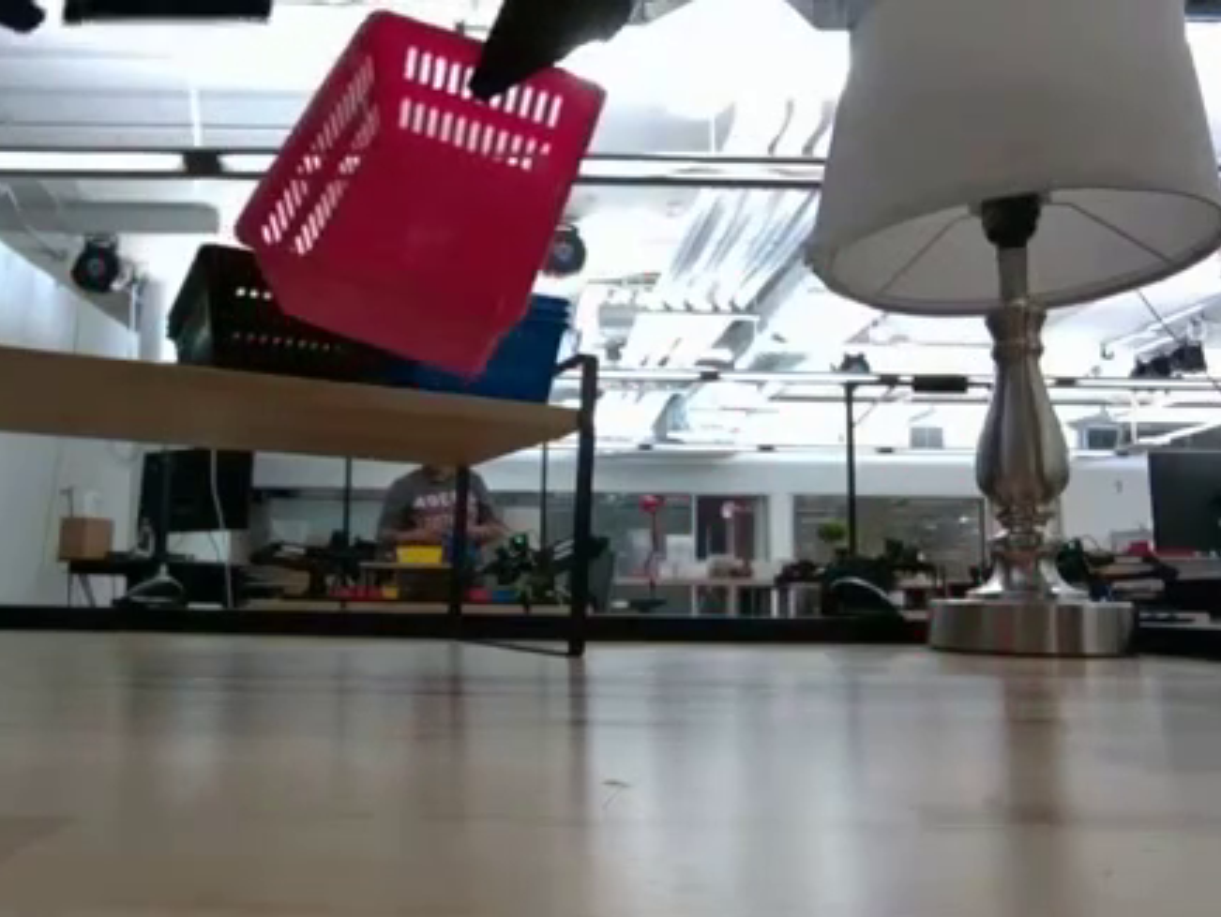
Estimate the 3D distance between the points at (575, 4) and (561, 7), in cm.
0.5
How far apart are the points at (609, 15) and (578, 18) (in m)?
0.011
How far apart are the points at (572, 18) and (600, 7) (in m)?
0.010
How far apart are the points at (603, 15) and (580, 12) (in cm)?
0.8
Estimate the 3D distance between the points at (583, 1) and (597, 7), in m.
0.005
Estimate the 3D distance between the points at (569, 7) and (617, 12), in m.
0.016
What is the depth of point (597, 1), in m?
0.308
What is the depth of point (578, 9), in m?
0.311
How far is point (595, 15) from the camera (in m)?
0.311
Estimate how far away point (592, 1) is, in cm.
30.8
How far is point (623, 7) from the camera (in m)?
0.308
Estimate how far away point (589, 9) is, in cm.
31.0
